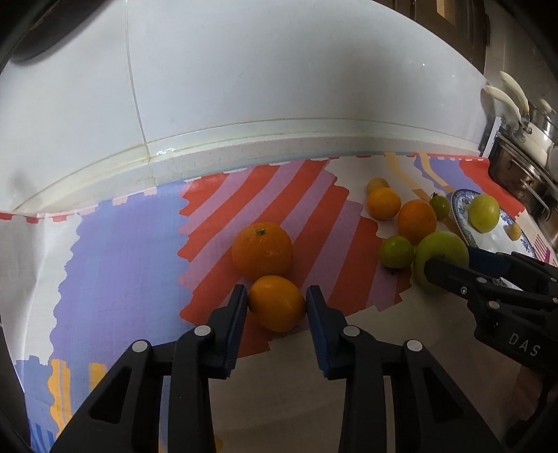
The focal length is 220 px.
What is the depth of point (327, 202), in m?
0.211
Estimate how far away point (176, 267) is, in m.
0.156
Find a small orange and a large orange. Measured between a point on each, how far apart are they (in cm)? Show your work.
Small orange: pixel (276, 302), depth ≈ 10.7 cm
Large orange: pixel (262, 249), depth ≈ 13.1 cm
Offset across the image ≈ 2.7 cm
Depth offset = 13.1 - 10.7 = 2.4 cm
Total distance = √(offset across the image² + depth offset²) = √(2.7² + 2.4²) = 3.6 cm
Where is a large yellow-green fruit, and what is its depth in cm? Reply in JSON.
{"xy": [446, 246], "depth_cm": 11.6}
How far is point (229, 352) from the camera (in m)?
0.069
